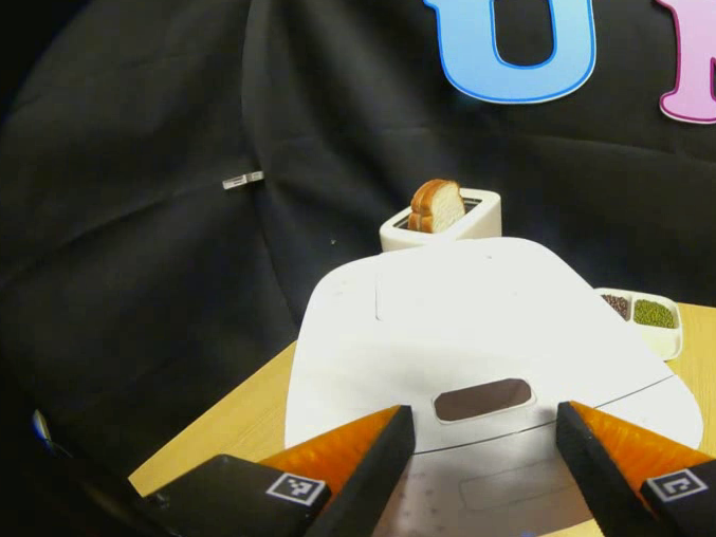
**Find the depth of the white rice cooker at [475, 331].**
Approx. 199 mm

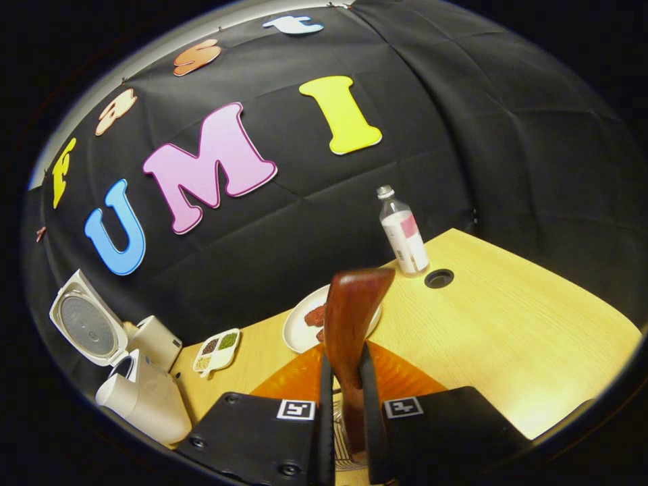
**Find the depth of the point at [298, 333].**
Approx. 391 mm

